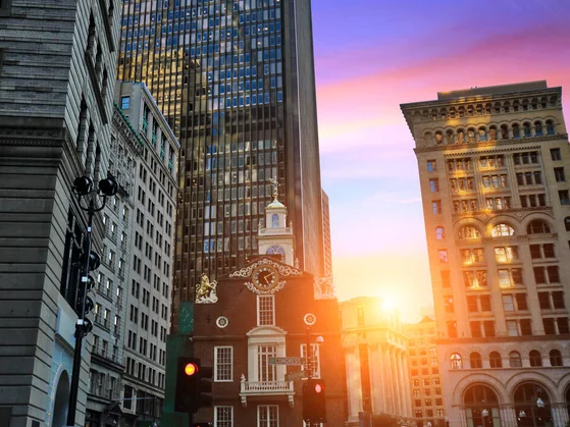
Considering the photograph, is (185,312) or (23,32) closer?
(23,32)

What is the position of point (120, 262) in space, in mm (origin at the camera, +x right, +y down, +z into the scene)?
(-19753, 5891, 70919)

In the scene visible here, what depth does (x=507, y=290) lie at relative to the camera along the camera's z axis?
253 ft

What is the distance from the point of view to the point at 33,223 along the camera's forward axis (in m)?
20.8

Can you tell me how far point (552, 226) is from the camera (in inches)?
3116

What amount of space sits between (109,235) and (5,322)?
162 feet

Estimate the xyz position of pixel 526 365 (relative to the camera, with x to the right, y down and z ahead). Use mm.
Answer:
(29736, 18700, 72589)

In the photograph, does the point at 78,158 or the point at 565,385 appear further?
the point at 565,385

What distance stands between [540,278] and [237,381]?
43.5m

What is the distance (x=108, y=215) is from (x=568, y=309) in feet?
189

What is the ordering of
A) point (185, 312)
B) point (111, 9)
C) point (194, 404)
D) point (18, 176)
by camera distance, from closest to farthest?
1. point (194, 404)
2. point (18, 176)
3. point (111, 9)
4. point (185, 312)

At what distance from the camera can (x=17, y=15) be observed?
23.8 meters

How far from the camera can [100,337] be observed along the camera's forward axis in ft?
203

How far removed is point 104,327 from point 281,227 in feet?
78.4

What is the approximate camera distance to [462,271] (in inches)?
3111

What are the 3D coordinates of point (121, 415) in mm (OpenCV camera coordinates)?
(-18109, 22408, 65420)

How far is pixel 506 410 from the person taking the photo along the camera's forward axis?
233 feet

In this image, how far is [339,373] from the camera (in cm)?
5750

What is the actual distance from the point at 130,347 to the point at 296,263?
905 inches

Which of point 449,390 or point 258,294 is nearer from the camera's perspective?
point 258,294

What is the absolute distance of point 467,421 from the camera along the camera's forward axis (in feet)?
235

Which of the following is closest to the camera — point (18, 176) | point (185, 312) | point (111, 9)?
point (18, 176)

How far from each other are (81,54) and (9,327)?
1232cm
